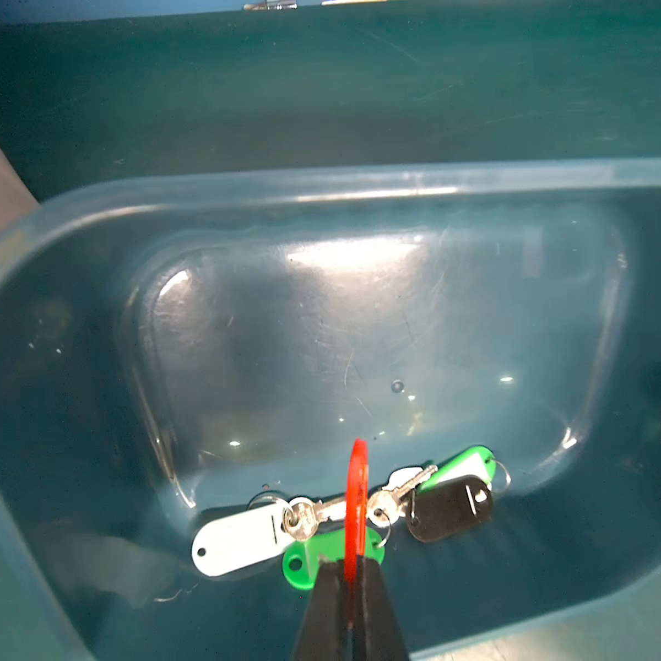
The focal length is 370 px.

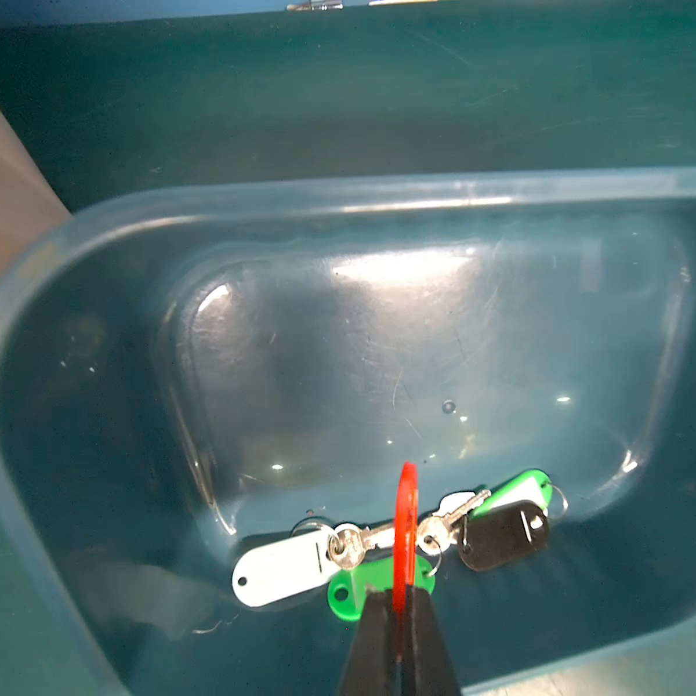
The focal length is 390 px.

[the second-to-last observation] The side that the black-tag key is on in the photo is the right.
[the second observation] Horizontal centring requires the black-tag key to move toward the left.
